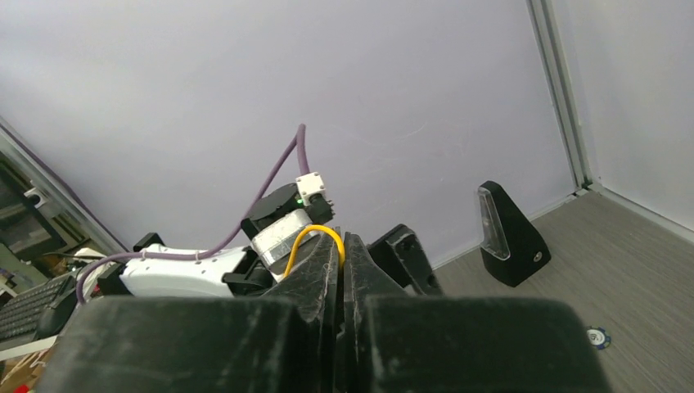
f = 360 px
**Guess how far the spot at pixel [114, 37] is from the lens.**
About 637 millimeters.

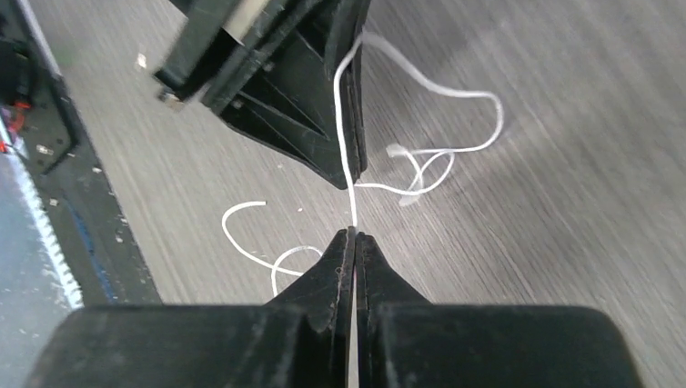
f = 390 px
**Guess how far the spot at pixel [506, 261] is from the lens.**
About 220 millimeters.

